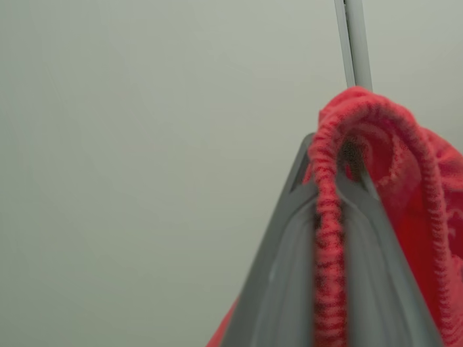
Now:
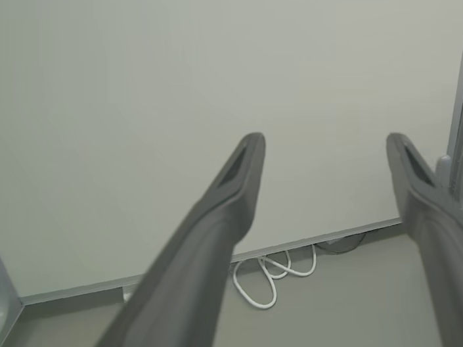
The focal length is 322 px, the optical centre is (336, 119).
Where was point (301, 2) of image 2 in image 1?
[181, 108]
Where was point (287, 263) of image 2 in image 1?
out of view
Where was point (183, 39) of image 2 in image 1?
[54, 178]
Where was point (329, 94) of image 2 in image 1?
[233, 187]
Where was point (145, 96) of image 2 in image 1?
[20, 251]
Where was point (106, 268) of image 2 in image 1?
out of view
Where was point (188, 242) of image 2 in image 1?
on the gripper
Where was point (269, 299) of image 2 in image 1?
out of view
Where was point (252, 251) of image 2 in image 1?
out of view
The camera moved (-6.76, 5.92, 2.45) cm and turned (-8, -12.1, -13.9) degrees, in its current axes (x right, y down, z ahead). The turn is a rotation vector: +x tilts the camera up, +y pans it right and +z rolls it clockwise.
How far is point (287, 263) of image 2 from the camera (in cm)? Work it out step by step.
In image 1: out of view, so can't triangulate
Estimated depth ≈ 77.5 cm
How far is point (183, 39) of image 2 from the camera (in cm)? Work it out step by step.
In image 1: (54, 178)
Lens distortion: too large to triangulate
Estimated depth ≈ 52.7 cm
